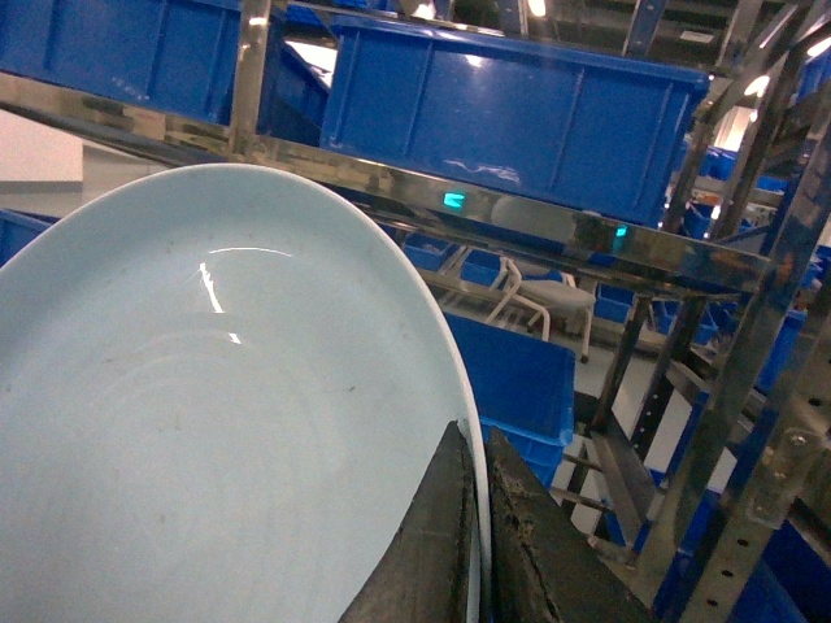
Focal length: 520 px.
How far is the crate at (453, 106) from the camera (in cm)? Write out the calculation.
True span ~ 44.2 cm
Edges: (333, 84), (675, 148)
Span in pixels = sqrt((675 - 333)**2 + (148 - 84)**2) = 348 px
Distance = focal length * true span / span in pixels = 520 * 44.2 / 348 = 66.0 cm
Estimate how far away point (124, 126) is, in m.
0.74
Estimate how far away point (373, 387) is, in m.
0.12
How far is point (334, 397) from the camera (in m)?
0.12
